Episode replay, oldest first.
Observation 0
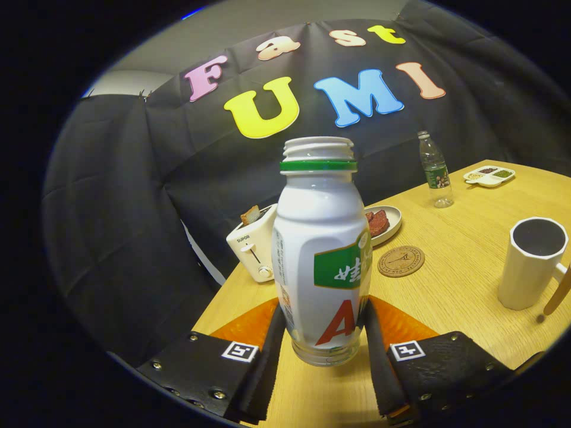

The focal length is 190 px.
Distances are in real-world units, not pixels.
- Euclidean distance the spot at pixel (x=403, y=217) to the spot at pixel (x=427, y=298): 33 cm.
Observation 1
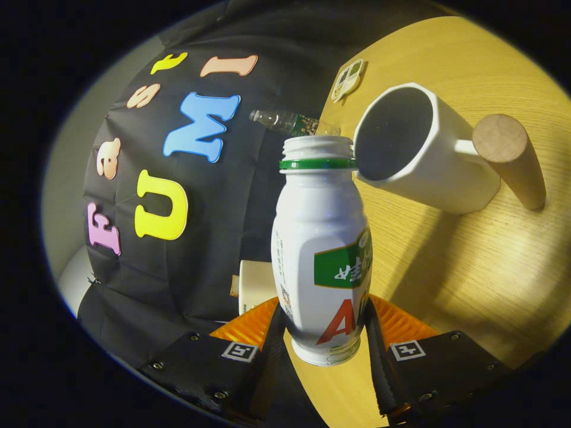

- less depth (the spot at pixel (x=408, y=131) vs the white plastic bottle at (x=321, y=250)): The white plastic bottle at (x=321, y=250).
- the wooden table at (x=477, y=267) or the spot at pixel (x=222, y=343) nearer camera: The spot at pixel (x=222, y=343).
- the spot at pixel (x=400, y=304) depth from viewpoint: 16 cm.
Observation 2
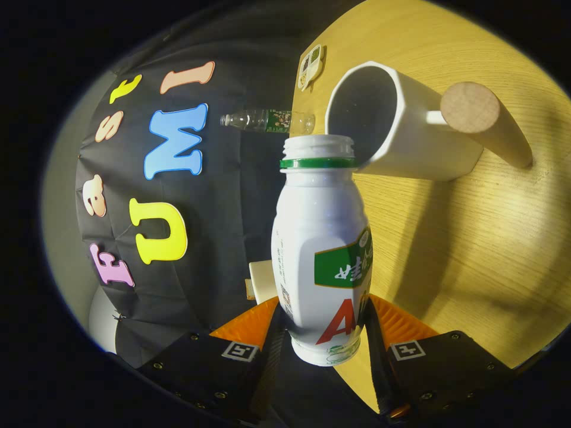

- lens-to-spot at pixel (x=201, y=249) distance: 79 cm.
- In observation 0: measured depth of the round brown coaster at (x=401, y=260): 29 cm.
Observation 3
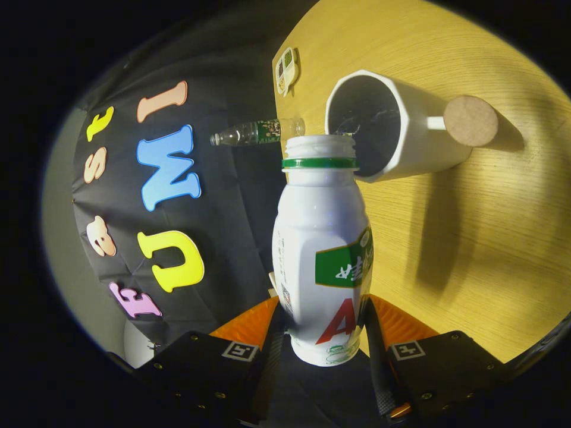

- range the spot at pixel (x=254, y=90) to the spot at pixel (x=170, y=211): 71 cm.
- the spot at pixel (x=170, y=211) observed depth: 72 cm.
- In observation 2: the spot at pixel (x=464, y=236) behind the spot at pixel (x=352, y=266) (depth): 3 cm.
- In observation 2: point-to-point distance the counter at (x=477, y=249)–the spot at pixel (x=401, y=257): 10 cm.
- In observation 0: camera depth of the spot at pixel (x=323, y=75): 63 cm.
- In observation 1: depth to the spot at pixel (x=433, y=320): 11 cm.
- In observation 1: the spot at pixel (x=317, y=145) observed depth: 8 cm.
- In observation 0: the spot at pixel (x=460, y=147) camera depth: 57 cm.
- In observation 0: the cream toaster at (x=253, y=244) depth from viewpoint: 41 cm.
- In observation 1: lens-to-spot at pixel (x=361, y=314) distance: 10 cm.
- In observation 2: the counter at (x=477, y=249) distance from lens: 10 cm.
